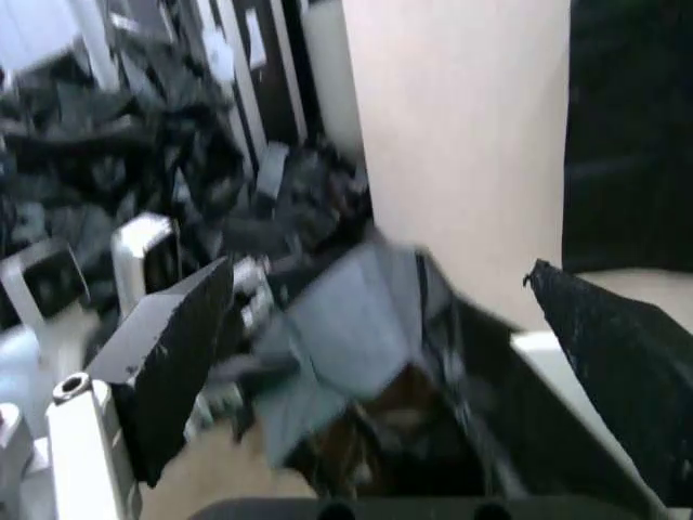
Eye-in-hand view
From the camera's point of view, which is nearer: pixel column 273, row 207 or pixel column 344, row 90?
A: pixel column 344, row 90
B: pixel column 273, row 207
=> B
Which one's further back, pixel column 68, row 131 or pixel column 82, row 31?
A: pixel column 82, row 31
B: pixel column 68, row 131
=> A
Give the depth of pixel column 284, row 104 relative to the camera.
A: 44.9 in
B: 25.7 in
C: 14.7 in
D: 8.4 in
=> A
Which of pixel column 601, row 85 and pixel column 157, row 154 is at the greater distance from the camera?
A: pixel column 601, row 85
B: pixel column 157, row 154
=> B
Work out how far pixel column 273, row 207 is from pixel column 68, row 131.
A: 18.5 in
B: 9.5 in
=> A
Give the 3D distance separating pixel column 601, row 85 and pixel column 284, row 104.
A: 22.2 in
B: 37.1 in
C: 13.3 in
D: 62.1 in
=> B
